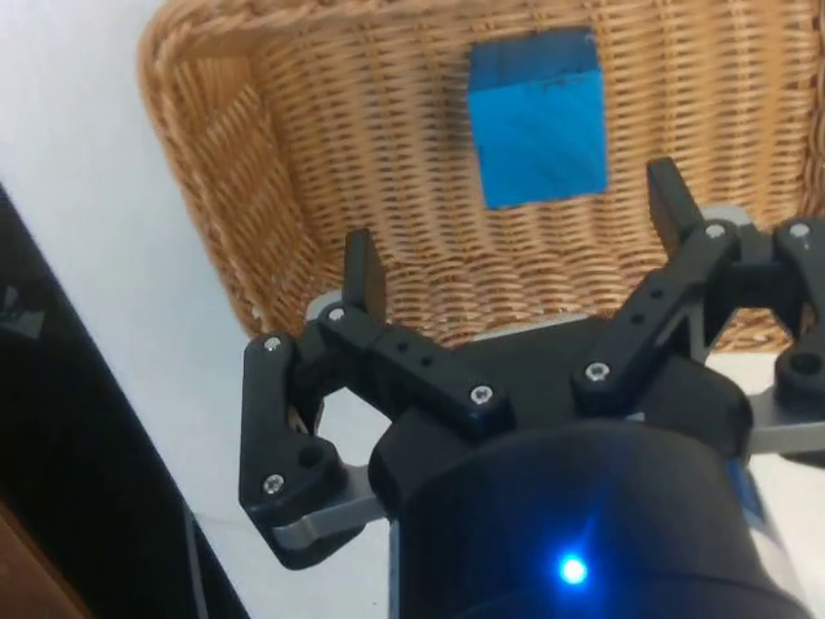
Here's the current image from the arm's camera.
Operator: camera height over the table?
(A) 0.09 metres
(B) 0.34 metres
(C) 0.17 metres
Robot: B
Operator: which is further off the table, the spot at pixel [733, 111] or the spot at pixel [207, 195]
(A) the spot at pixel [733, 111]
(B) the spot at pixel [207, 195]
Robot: B
